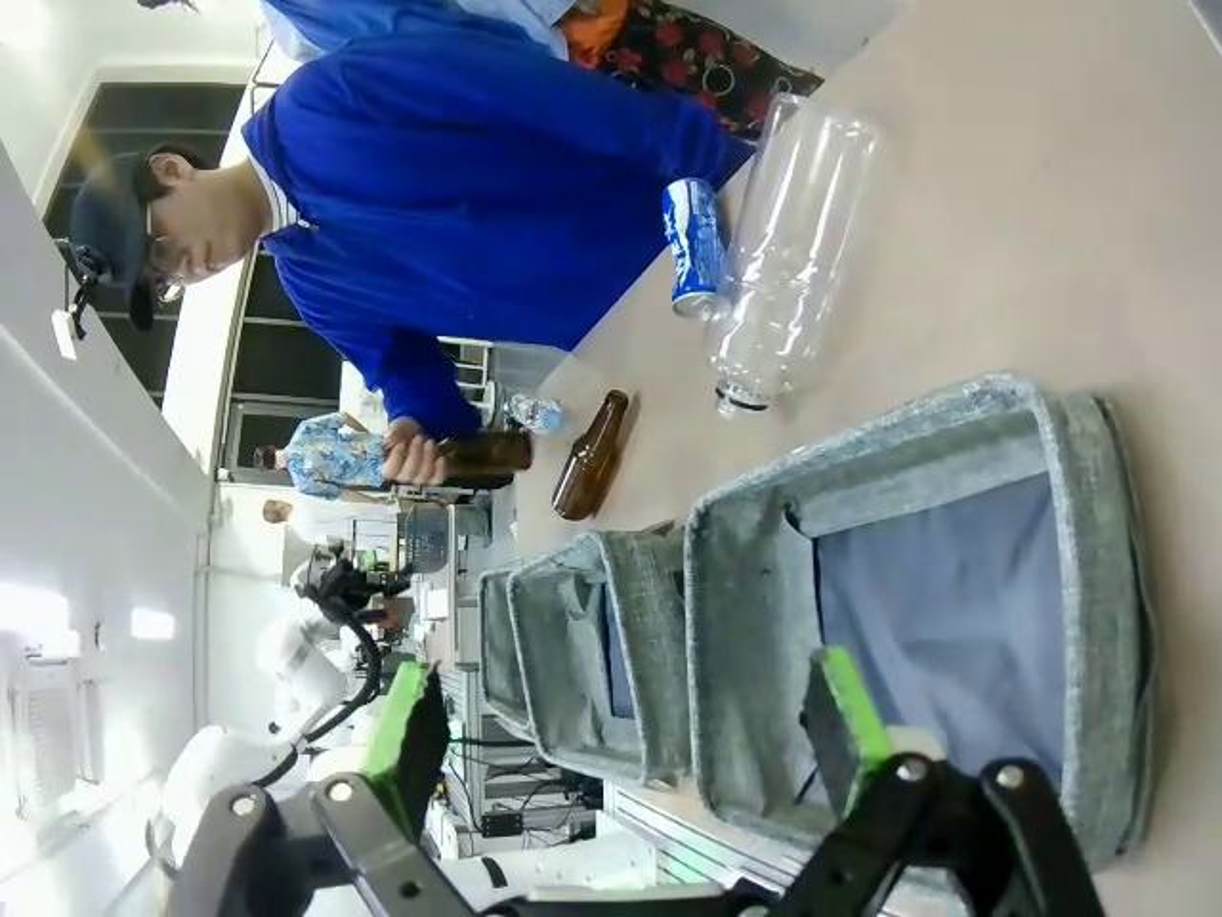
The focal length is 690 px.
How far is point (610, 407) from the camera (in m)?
0.771
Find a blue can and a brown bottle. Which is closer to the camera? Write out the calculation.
Blue can: pixel (690, 199), depth ≈ 58.9 cm
Brown bottle: pixel (583, 486), depth ≈ 83.3 cm
Comparison: 58.9 < 83.3
Answer: blue can
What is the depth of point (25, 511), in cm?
212.0
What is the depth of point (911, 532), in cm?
37.9
